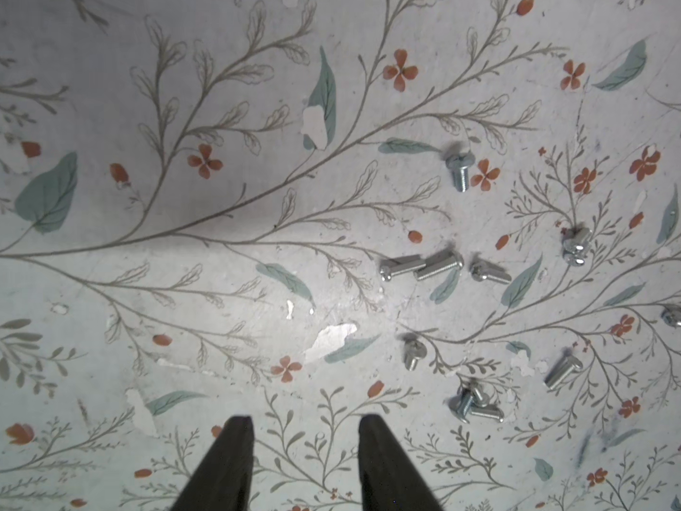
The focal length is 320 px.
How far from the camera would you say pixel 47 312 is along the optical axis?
0.126m

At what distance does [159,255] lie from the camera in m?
0.131

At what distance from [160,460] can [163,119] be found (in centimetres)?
15.9

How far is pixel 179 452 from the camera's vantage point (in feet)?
0.538

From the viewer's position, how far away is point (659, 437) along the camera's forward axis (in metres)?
0.265

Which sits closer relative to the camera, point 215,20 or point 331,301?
point 215,20

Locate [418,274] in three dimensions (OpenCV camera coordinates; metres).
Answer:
(0.037, 0.009, 0.162)

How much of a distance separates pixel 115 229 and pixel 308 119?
8.8cm

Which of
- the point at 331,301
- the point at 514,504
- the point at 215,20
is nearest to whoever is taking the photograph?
the point at 215,20

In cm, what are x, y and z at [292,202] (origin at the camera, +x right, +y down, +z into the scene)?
(-2.2, -2.2, 13.8)

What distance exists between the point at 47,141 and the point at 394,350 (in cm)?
17.5

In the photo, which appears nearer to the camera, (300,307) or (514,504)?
(300,307)

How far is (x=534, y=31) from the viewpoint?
5.56 inches

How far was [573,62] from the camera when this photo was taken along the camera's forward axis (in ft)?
0.493

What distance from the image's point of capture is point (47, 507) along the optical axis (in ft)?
0.507

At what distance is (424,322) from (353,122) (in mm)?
103

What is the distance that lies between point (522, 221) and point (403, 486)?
0.476 ft

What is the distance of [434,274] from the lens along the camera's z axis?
0.535 feet

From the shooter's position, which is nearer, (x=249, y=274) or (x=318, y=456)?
(x=249, y=274)

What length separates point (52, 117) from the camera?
106mm

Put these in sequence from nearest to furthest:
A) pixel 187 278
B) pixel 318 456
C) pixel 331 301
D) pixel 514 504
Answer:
pixel 187 278, pixel 331 301, pixel 318 456, pixel 514 504

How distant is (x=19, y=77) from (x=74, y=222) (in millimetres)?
49

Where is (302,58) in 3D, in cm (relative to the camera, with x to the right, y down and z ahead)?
(-1.5, -7.1, 12.1)
